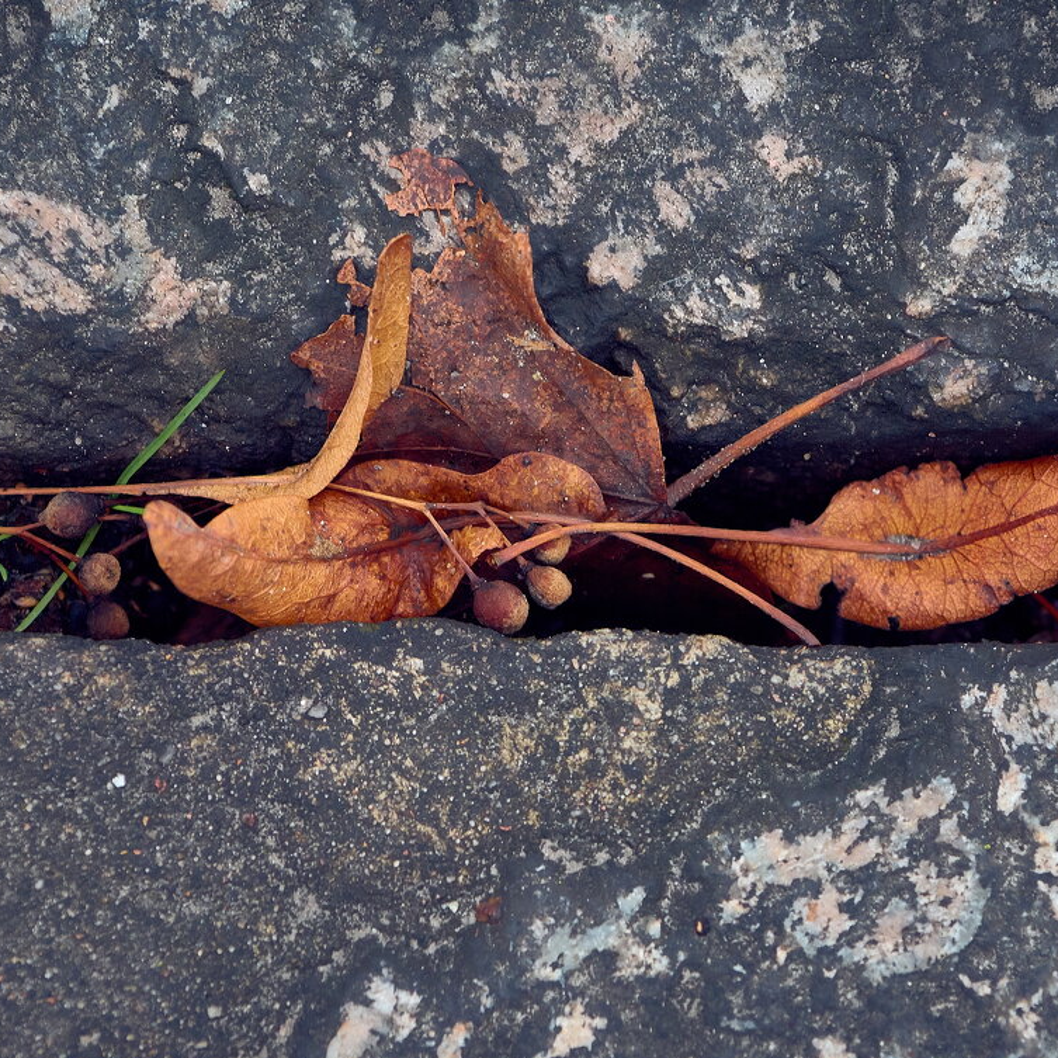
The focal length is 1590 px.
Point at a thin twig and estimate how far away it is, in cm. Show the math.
Position in the image: (722, 534)
Edge pixels: (493, 555), (949, 545)
Size in the image = sqrt((949 - 493)^2 + (555 - 545)^2) = 456 px
Physical size: about 5.9 cm
Distance from the camera = focal length * physical size / size in the image = 1590 * 5.9 / 456 = 20.6 cm
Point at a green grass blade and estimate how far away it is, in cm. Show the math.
Position in the image: (124, 481)
Edge pixels: (18, 630), (221, 370)
Size in the image = sqrt((221 - 18)^2 + (630 - 370)^2) = 330 px
Physical size: about 4.3 cm
Distance from the camera = focal length * physical size / size in the image = 1590 * 4.3 / 330 = 20.7 cm
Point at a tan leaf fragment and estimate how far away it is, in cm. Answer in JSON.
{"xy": [999, 526], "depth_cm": 20.3}
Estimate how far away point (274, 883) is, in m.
0.18
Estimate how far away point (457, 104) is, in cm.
19.5
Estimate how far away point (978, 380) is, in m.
0.20
